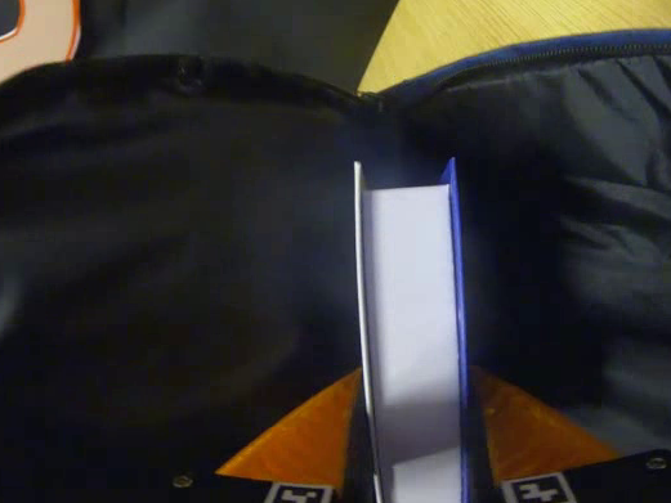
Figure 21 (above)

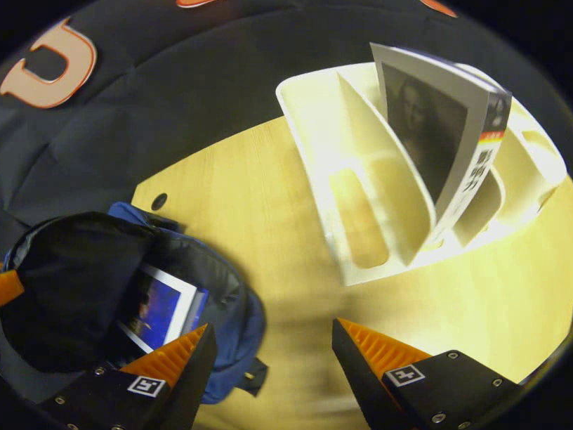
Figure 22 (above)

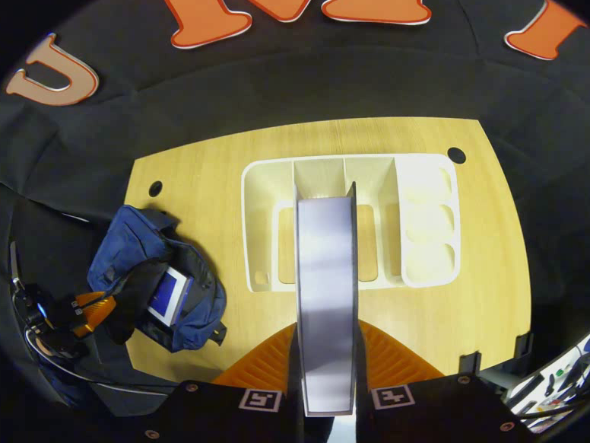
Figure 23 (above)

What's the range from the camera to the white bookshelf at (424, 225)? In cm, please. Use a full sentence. The z-distance from the camera to the white bookshelf at (424, 225) is 34.2 centimetres.
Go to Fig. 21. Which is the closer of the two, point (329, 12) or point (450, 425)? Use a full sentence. Point (329, 12) and point (450, 425) differ in depth, and the closer of them is point (450, 425).
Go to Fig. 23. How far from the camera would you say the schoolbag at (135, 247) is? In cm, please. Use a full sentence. The estimated depth of the schoolbag at (135, 247) from the camera is 50.2 centimetres.
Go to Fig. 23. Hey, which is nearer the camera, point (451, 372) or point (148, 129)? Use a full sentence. Of point (451, 372) and point (148, 129), the shallower in depth is point (451, 372).
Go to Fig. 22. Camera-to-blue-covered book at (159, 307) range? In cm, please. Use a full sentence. The blue-covered book at (159, 307) sits 27.3 centimetres from the camera.
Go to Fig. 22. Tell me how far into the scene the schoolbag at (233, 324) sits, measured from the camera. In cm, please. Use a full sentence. From where the picture was taken, the schoolbag at (233, 324) is about 24.7 centimetres away.
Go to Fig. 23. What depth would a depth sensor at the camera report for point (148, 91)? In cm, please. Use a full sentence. In camera coordinates, point (148, 91) has a depth of 35.3 centimetres.
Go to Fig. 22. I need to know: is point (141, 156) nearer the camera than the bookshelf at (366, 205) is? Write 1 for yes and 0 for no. 0
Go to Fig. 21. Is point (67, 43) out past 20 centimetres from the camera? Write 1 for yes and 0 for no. 1
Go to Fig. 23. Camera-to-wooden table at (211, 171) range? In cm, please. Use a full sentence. The wooden table at (211, 171) lies at roughly 63.2 centimetres from the camera.
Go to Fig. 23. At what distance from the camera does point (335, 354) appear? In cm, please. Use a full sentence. As far as I can tell, point (335, 354) is 12.1 centimetres from the camera.
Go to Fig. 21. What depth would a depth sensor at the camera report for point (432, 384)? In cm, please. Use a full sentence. The range from the camera to point (432, 384) is 14.3 centimetres.
